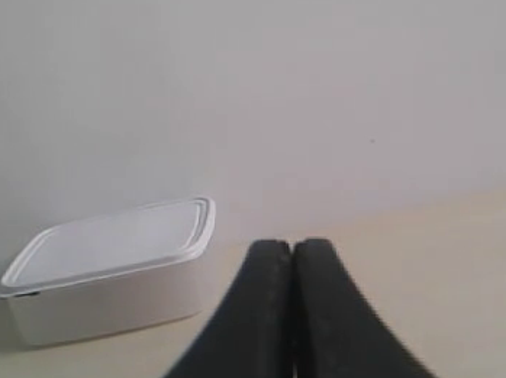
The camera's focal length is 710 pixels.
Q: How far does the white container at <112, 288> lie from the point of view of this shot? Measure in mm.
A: 625 millimetres
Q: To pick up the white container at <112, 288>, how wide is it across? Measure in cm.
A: 18.6 centimetres
